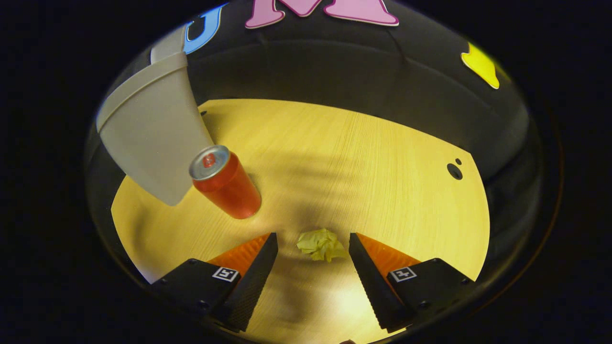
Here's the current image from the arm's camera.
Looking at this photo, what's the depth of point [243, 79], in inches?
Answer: 14.7 in.
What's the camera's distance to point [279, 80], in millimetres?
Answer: 358 mm.
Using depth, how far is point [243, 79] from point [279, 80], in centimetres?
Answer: 14.0 cm.
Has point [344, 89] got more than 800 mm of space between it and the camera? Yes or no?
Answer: No.
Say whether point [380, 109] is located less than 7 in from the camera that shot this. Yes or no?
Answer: No.
